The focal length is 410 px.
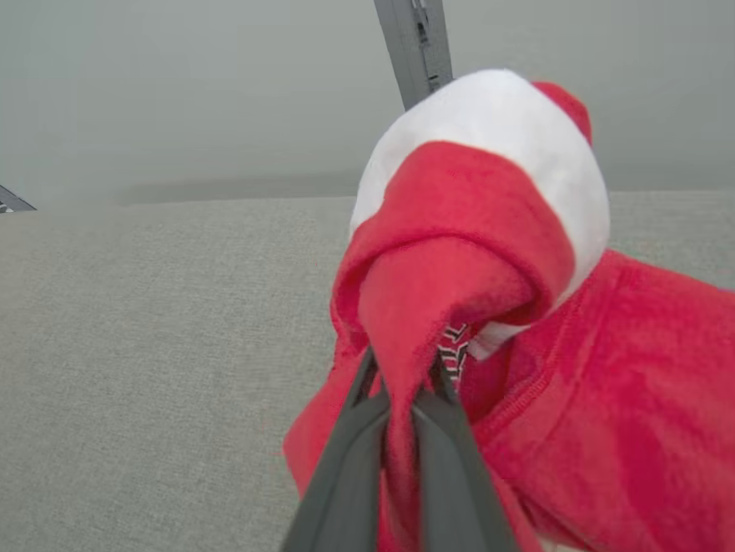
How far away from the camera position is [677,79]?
37.8 centimetres

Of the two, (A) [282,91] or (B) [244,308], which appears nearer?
(B) [244,308]

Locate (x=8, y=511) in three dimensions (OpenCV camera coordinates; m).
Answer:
(-0.224, 0.147, 0.260)

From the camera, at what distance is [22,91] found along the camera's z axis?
0.598 metres

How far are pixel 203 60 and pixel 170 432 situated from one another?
16.91 inches

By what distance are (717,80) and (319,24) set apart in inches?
15.89

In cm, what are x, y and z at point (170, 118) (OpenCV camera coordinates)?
(-27.8, -22.3, 58.9)

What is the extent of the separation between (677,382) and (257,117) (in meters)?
0.542

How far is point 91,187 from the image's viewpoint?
799mm

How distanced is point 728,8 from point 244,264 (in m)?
0.461

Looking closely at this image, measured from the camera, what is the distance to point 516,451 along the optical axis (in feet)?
0.550

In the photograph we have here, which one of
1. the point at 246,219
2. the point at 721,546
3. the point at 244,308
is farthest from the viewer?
the point at 246,219

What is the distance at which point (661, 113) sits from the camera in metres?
0.415

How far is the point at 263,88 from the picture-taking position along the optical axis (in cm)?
50.9

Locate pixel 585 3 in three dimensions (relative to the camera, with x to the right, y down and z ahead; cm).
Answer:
(19.6, -24.6, 34.7)

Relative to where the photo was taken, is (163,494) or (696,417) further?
(163,494)

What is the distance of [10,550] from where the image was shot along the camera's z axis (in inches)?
9.68

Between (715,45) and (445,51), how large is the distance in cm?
25.2

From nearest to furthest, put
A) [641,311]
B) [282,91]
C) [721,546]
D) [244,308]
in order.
[721,546]
[641,311]
[244,308]
[282,91]

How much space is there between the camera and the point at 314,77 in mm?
478

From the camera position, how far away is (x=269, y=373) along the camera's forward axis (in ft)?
0.857

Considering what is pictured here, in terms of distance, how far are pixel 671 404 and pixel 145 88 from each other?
0.645 m

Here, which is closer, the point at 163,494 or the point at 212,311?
the point at 163,494
